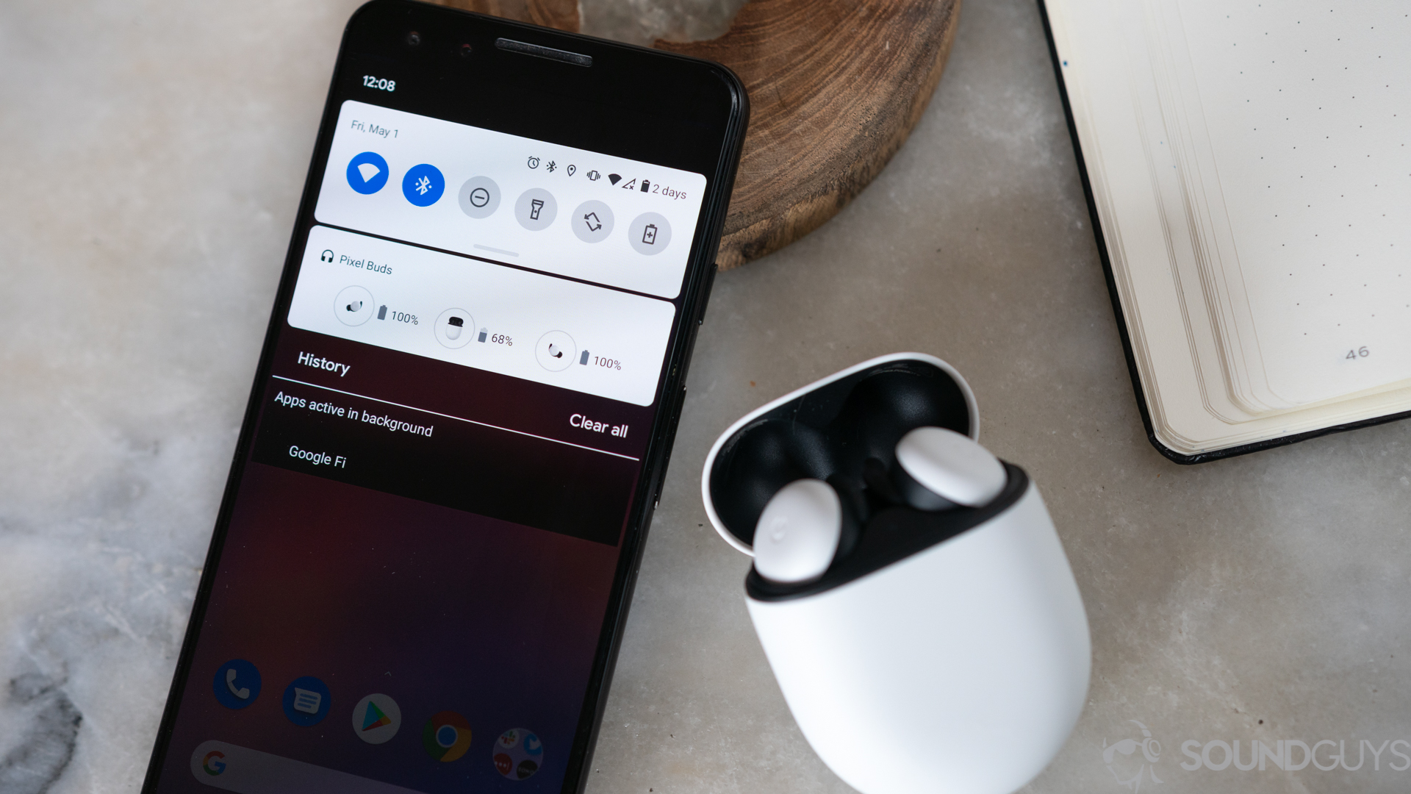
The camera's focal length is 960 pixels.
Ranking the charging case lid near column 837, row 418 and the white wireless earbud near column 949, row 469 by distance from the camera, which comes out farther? the charging case lid
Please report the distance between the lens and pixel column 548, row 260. ~6.3 inches
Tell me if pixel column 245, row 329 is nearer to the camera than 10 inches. yes
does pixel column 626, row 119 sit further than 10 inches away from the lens no
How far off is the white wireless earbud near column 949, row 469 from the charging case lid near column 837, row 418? ~1.3 inches
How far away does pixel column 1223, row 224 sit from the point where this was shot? ~6.5 inches
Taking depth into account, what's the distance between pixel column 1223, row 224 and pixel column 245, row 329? ~7.1 inches
